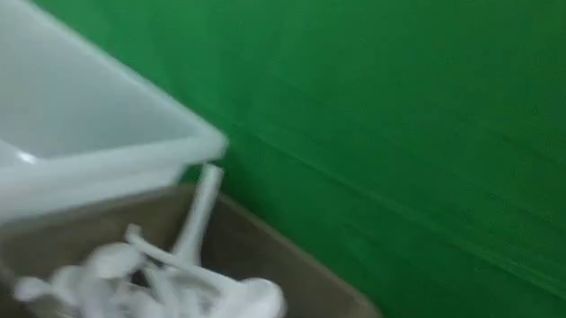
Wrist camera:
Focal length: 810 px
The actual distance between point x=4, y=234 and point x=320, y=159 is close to 29.8cm.
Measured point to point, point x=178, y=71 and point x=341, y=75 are 17.9cm apart.
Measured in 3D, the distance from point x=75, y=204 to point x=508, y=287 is 34.7cm.
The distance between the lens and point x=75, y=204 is 61.6cm.
